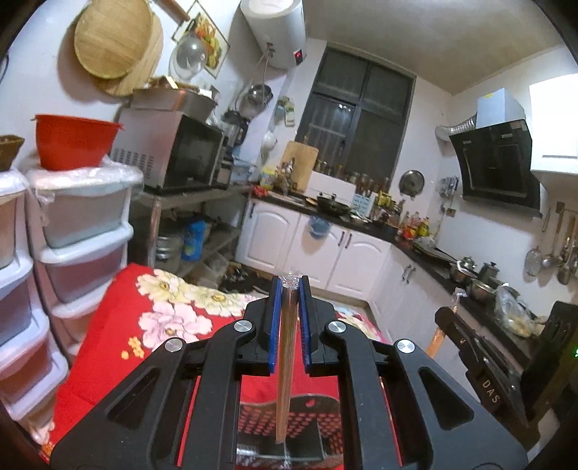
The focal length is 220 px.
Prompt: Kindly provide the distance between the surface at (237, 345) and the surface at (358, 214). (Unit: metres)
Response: Approximately 2.281 m.

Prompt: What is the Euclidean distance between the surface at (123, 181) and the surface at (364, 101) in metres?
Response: Approximately 2.541 m.

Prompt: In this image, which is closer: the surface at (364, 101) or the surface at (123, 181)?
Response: The surface at (123, 181).

